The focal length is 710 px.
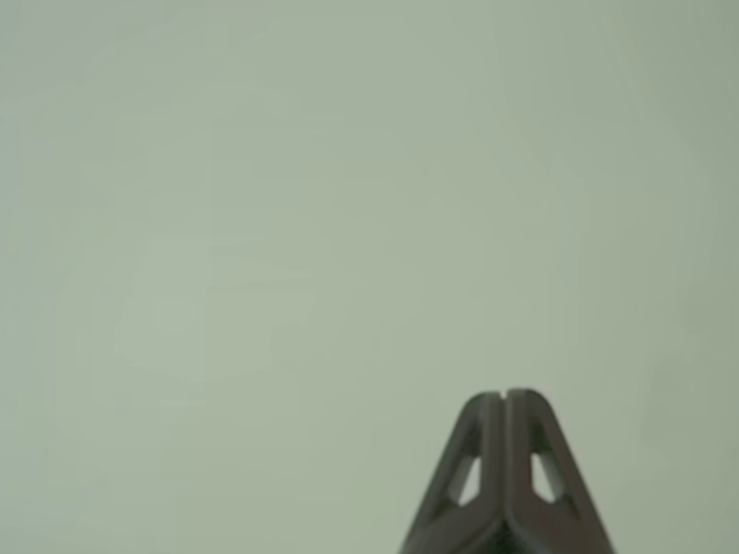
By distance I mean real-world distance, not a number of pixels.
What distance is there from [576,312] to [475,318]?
95mm

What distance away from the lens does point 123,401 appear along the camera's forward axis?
72.7 centimetres

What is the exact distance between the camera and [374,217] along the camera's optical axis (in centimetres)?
63.7

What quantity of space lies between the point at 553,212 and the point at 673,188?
0.11m

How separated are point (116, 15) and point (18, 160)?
0.492ft

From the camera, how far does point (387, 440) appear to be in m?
0.72

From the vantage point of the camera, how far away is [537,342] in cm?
66.7

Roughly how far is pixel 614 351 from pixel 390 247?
0.776 ft

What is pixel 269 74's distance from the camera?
601 mm

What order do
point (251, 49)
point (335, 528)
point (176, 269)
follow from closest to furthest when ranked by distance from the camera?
point (251, 49), point (176, 269), point (335, 528)

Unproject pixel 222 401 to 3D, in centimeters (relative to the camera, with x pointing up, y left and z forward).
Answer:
(-12.3, 14.0, 71.8)

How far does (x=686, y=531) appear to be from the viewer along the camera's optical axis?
73.2cm

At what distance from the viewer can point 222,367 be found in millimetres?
703

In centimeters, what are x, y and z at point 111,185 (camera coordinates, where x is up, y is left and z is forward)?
(7.4, 21.0, 64.5)

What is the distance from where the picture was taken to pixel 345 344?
68.5cm

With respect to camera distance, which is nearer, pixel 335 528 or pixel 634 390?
pixel 634 390

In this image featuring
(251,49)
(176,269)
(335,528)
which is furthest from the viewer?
(335,528)

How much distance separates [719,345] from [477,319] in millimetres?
238

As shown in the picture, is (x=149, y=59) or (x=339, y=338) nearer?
(x=149, y=59)

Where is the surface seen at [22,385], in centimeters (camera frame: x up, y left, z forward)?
(-10.6, 32.7, 72.9)

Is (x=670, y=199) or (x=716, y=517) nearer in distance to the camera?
(x=670, y=199)

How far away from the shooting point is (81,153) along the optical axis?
0.64 m

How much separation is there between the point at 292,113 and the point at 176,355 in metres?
0.26
